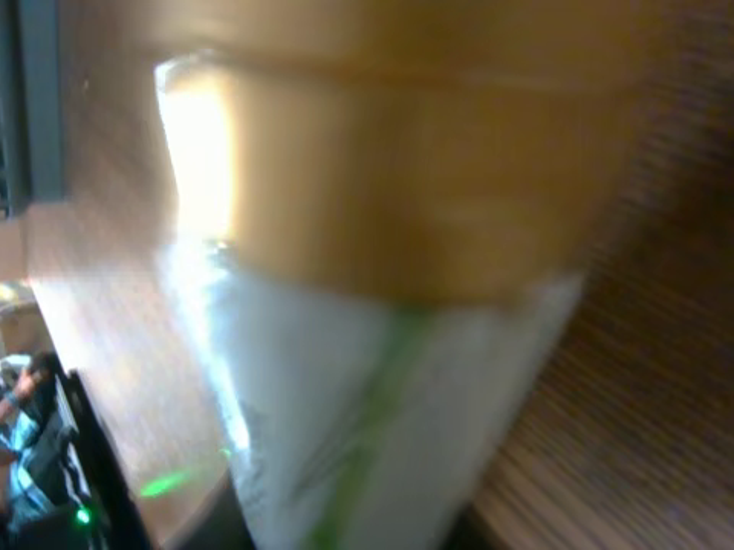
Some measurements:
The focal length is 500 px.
To be level with the tube seen at (352, 399), the gripper must still advance 1.3 inches.
Taken left-right from the claw, the tube seen at (352, 399) is located 0.2 inches to the right.
